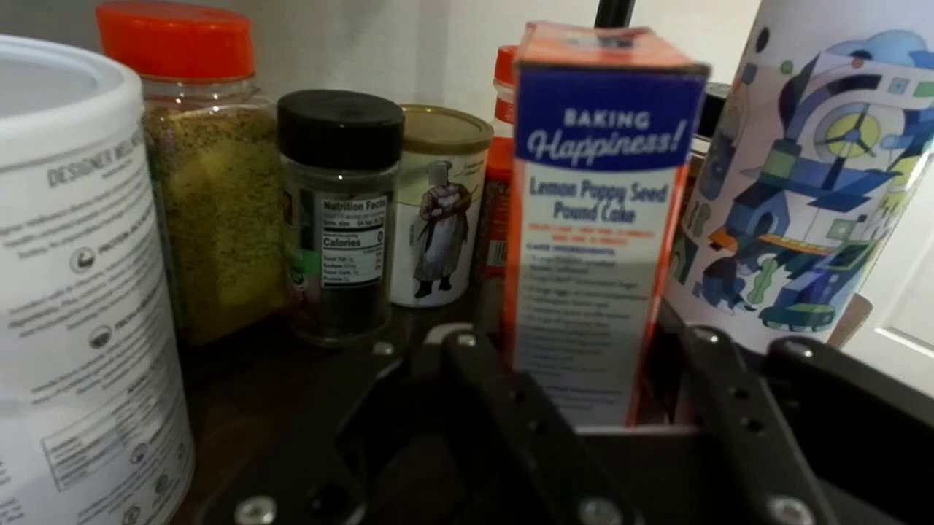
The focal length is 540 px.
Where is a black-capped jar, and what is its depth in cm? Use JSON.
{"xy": [339, 219], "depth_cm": 23.5}
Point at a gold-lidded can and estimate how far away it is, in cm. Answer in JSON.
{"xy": [441, 212], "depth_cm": 28.4}
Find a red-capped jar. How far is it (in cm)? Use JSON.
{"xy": [212, 183], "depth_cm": 22.5}
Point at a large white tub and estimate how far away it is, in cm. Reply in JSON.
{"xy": [81, 277], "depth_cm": 12.4}
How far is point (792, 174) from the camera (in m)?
0.198
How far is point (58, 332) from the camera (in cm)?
12.3
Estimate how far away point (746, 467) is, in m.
0.078
